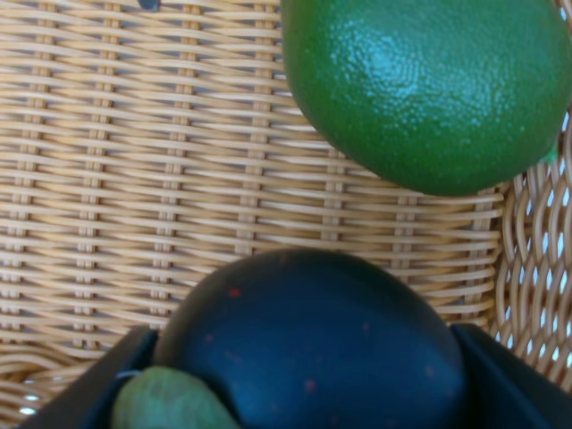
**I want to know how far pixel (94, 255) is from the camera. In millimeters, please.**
I'd say 194 millimeters.

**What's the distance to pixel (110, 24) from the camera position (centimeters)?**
Approximately 19.1 centimeters.

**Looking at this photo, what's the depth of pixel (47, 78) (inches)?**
About 7.5 inches.

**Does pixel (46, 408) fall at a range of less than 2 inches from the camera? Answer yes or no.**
No

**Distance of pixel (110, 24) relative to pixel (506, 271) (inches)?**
About 6.6 inches.

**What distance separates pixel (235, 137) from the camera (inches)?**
Roughly 7.6 inches from the viewpoint.

